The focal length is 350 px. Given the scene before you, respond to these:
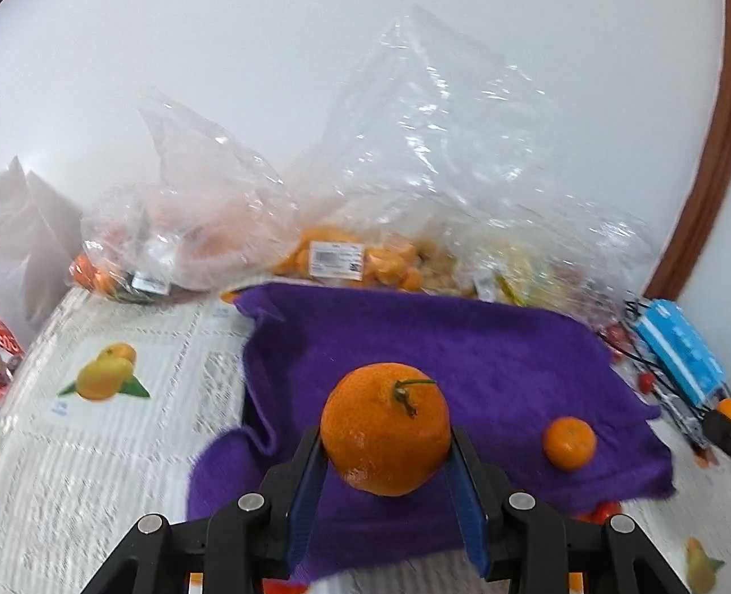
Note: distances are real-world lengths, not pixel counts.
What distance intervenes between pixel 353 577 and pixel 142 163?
50.4 centimetres

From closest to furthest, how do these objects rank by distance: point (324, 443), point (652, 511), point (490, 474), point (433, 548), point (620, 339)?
point (490, 474), point (324, 443), point (433, 548), point (652, 511), point (620, 339)

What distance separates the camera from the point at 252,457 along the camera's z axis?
0.527 feet

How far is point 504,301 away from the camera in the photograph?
14.21 inches

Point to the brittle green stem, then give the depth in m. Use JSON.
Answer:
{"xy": [400, 391], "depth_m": 0.094}

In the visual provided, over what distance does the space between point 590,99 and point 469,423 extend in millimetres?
488

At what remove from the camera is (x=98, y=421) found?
183 mm

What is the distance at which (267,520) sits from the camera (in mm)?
66

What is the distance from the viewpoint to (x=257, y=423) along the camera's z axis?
0.182 meters

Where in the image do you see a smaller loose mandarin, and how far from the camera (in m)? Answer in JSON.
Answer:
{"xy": [569, 443], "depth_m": 0.202}

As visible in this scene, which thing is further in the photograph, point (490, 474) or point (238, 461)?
point (238, 461)

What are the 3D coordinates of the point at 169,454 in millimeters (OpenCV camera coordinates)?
(-129, 96, 181)

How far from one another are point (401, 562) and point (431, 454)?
0.121m

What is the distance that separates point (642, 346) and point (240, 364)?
474 mm

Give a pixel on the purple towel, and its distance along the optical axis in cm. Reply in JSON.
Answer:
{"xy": [447, 345], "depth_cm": 31.5}

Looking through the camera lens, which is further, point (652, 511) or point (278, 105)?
point (278, 105)

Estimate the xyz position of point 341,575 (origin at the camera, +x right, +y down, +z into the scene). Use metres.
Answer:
(-0.015, 0.146, 0.141)

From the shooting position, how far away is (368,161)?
26.5cm

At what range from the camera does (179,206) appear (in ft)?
0.816

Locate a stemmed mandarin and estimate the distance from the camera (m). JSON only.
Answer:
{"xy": [385, 428], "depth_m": 0.088}

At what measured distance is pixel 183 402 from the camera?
0.711 ft
